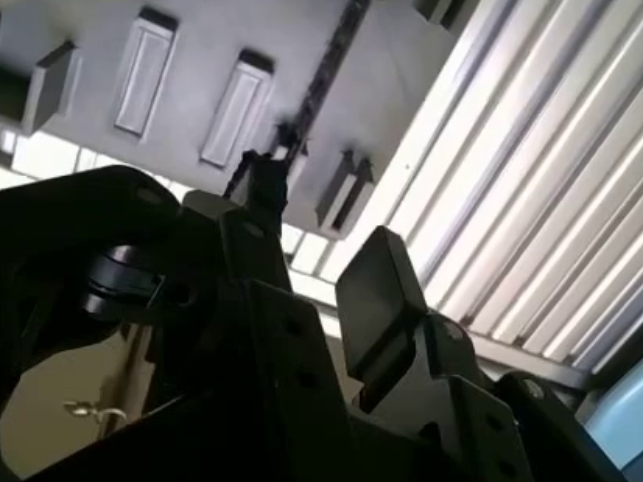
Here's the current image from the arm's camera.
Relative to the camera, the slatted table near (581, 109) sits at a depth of 314 millimeters.
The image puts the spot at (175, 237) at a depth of 103 millimeters.
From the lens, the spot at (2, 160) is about 313 millimeters away.
